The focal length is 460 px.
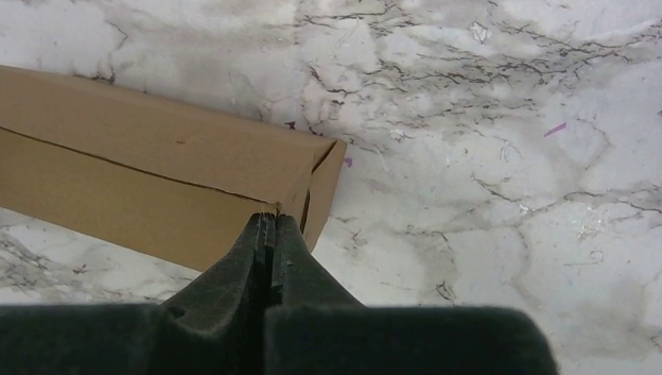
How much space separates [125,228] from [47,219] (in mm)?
42

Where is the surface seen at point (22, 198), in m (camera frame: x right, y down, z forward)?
(-0.145, 0.005, 0.205)

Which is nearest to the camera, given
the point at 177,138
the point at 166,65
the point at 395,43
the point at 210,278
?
the point at 210,278

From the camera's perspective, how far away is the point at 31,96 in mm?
175

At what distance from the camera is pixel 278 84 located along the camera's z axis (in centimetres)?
26.7

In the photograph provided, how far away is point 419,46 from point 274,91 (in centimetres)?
8.6

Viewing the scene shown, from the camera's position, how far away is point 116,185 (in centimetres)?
19.5

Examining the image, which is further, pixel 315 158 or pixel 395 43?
pixel 395 43

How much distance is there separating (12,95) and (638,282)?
326mm

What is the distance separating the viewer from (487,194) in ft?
0.883

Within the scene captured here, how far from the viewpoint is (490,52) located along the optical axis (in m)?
0.246

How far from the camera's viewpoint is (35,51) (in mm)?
284

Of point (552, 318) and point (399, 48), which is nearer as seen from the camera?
point (399, 48)

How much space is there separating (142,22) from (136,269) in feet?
0.559

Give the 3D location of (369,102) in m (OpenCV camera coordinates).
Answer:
(0.022, -0.048, 0.263)

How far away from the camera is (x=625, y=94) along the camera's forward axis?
24.3cm

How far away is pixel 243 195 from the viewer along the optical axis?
0.460 feet

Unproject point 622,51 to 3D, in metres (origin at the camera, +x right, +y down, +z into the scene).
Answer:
(0.145, -0.068, 0.237)

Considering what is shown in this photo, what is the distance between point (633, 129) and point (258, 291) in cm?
24.0

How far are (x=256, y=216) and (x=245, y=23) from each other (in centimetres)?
16.1

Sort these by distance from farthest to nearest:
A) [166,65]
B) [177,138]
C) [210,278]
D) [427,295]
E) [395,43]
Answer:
[427,295], [166,65], [395,43], [177,138], [210,278]

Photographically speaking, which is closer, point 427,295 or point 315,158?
point 315,158

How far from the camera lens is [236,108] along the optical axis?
0.904 feet
